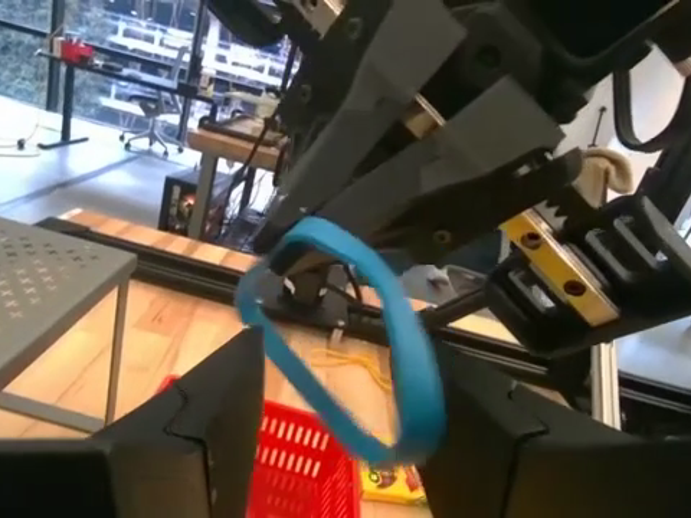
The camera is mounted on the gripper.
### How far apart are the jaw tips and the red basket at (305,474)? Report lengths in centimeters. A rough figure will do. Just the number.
30

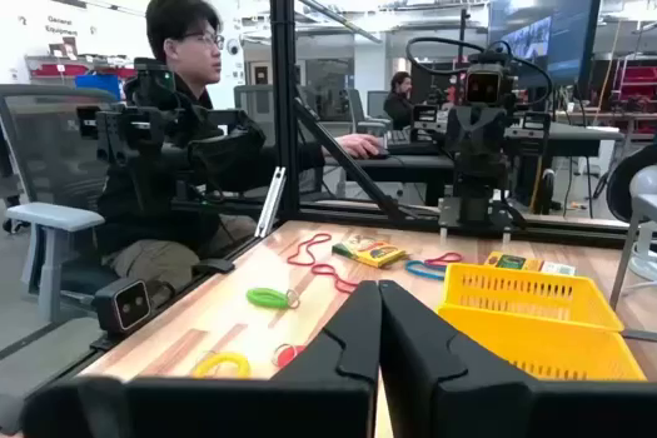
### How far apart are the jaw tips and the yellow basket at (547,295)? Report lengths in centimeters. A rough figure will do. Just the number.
41

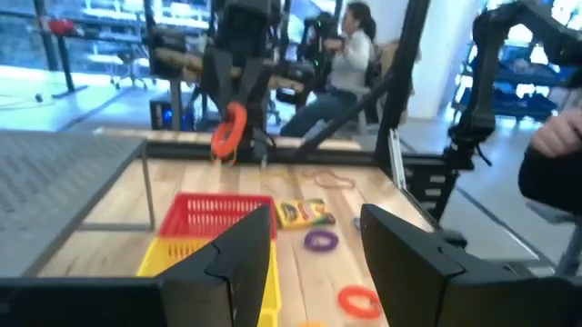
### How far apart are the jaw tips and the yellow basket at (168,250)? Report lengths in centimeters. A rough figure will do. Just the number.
32

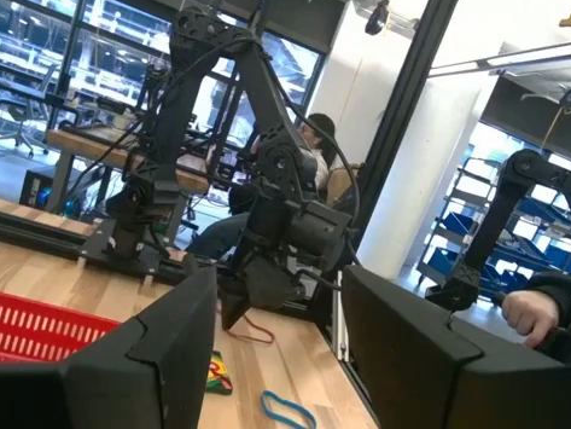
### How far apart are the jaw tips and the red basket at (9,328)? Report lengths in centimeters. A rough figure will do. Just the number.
37

